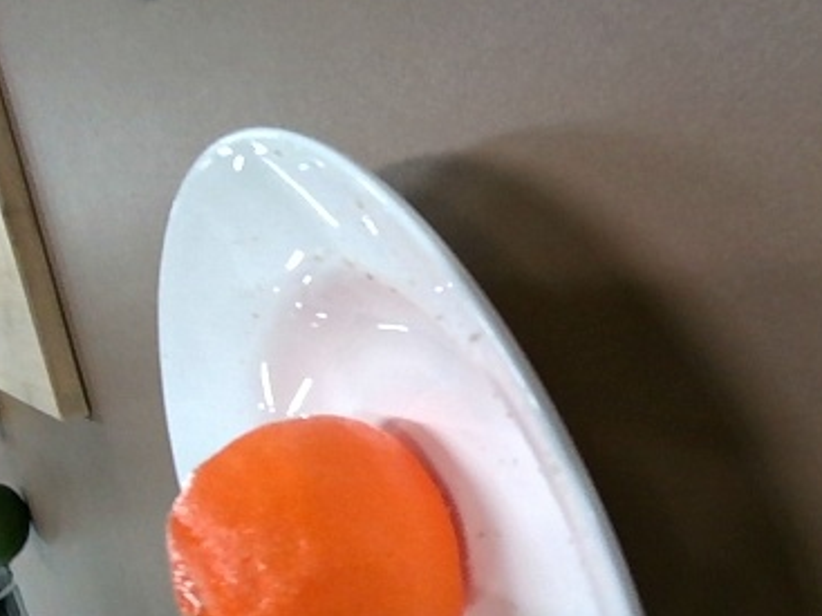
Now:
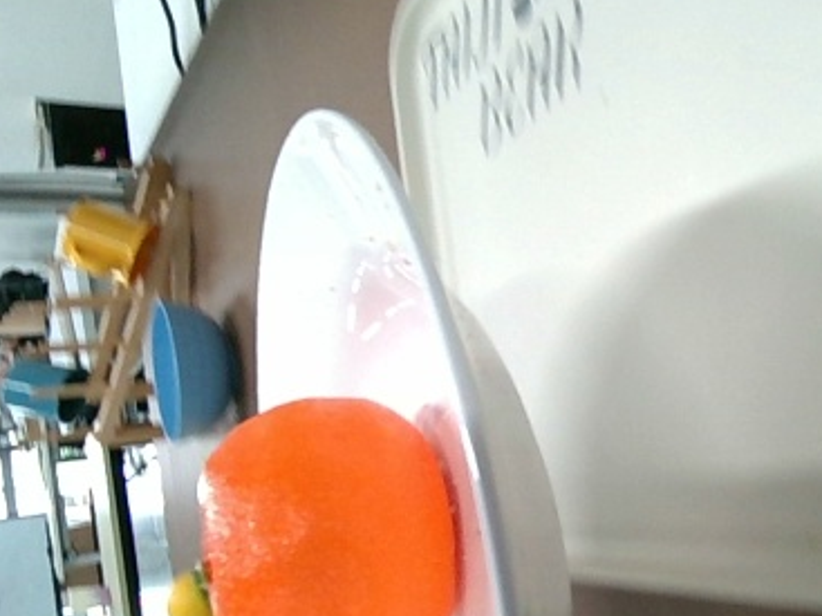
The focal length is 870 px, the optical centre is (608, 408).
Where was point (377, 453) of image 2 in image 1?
moved
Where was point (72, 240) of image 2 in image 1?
out of view
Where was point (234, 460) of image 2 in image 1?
moved
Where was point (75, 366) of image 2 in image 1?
out of view
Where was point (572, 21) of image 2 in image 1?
out of view
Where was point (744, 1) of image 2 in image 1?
out of view
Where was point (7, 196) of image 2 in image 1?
out of view
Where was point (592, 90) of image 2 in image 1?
out of view
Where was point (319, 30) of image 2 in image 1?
out of view
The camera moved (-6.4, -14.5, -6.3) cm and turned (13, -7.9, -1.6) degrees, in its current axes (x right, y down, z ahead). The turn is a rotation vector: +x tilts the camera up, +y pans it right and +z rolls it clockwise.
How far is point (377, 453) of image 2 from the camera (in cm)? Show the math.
In image 1: it moved, so can't triangulate
Depth ≈ 20.7 cm
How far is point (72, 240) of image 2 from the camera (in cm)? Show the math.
In image 1: out of view, so can't triangulate
Depth ≈ 86.2 cm
